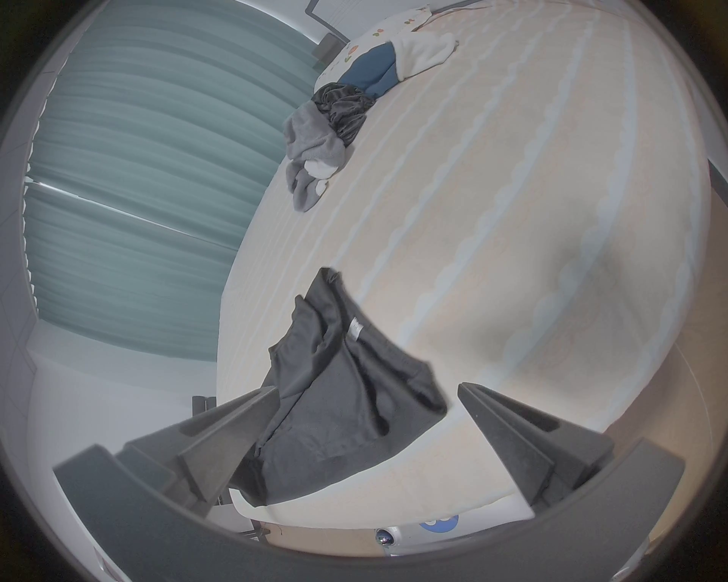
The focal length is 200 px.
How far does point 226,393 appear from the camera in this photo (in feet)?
2.103

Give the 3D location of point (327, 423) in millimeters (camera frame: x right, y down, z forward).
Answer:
(-40, 146, 192)

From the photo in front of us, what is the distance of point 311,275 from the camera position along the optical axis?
31.5 cm

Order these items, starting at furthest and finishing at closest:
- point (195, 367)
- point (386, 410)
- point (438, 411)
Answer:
point (195, 367) > point (386, 410) > point (438, 411)

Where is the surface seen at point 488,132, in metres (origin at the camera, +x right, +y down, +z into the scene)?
(0.127, -0.161, 0.144)

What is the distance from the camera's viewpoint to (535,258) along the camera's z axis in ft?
0.349

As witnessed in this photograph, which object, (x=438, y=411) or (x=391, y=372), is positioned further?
(x=391, y=372)

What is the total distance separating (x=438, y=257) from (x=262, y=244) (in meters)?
0.662

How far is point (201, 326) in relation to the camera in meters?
1.721

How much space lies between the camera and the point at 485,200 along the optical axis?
0.463ft

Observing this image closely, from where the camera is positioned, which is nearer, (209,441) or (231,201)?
(209,441)

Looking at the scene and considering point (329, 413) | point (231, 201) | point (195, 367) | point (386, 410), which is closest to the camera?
point (386, 410)

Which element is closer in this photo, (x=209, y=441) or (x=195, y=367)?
(x=209, y=441)

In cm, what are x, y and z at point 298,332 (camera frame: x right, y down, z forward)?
(-9.3, 5.8, 27.1)

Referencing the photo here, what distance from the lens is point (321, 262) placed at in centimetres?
30.3

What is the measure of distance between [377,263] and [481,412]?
0.566 feet

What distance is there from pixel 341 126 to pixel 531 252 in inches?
17.64

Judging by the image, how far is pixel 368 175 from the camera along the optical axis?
0.896 ft

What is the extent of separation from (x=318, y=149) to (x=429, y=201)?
0.866ft

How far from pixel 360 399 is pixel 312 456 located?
0.396 ft

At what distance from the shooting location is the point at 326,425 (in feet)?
0.632

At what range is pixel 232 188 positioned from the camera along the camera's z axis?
1.178 metres

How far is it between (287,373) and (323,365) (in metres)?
0.088
